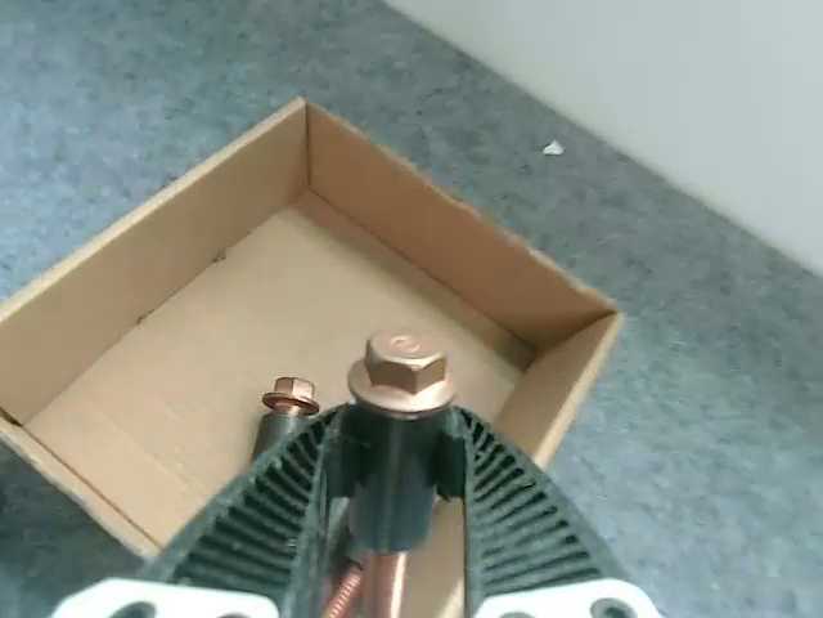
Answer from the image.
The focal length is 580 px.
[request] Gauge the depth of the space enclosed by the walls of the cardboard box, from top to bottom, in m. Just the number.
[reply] 0.050
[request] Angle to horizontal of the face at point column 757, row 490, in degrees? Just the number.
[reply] 0
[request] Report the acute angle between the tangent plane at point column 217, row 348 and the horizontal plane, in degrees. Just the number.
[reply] 1
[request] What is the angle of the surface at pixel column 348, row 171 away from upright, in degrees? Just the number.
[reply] 2
